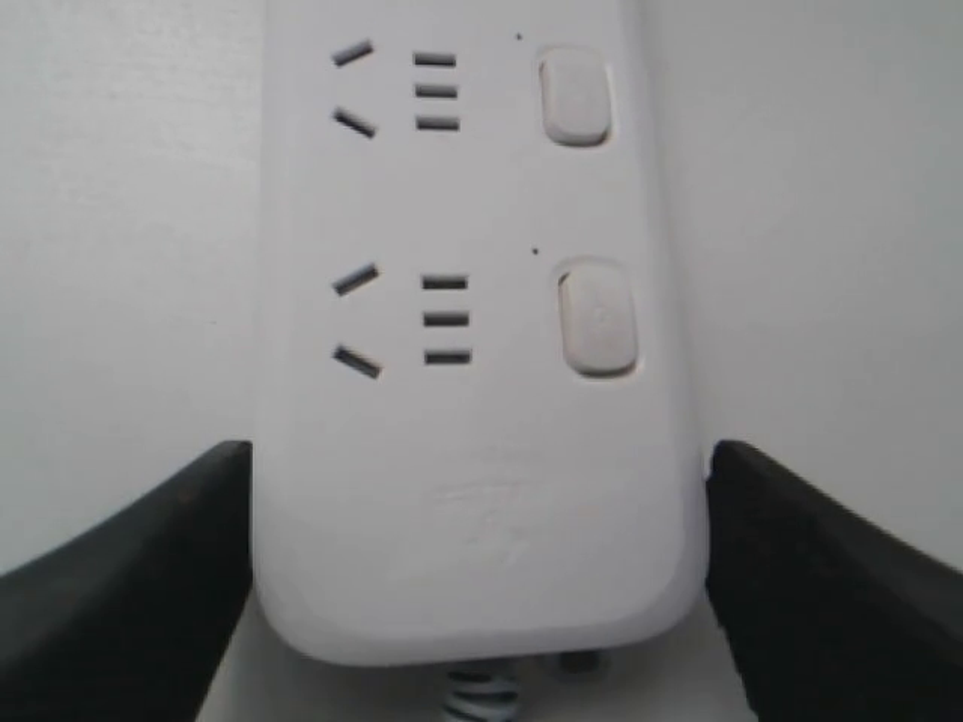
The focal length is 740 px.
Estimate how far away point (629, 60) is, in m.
0.142
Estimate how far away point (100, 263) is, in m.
0.142
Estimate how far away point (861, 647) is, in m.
0.079
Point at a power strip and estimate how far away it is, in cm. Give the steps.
Pixel: (468, 378)
Edges: (264, 333), (682, 333)
Size in the image = 682 - 264 = 418 px
True size ≈ 7.0 cm
Depth = focal length × true size / size in the image = 740 × 7.0 / 418 = 12.4 cm
